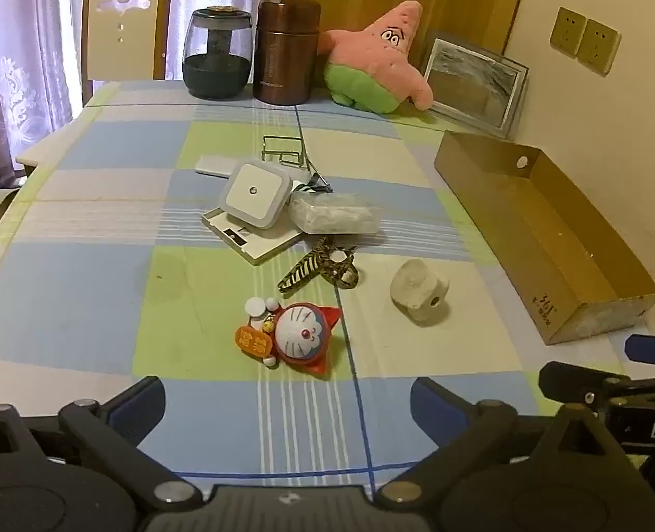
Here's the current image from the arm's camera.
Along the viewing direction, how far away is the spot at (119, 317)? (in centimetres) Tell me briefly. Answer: The scene depth at the spot at (119, 317) is 29.3 cm.
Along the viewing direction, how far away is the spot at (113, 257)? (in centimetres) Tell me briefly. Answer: The scene depth at the spot at (113, 257) is 33.8 cm.
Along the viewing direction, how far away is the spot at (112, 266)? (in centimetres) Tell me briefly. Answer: The scene depth at the spot at (112, 266) is 32.9 cm.
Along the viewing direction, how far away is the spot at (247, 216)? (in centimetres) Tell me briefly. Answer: The scene depth at the spot at (247, 216) is 38.7 cm.
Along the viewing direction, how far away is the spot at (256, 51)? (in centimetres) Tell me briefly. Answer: The scene depth at the spot at (256, 51) is 60.7 cm.
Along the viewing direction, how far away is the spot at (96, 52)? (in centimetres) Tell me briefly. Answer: The scene depth at the spot at (96, 52) is 106.8 cm.
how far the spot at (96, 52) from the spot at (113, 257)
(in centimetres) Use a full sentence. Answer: The straight-line distance between the spot at (96, 52) and the spot at (113, 257) is 122.9 cm.
